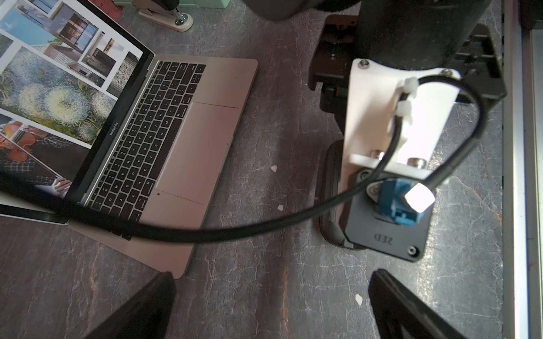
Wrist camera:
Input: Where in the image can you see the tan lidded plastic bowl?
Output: I can't tell, because I don't see any tan lidded plastic bowl.
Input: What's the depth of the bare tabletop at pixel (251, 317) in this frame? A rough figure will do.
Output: 9 in
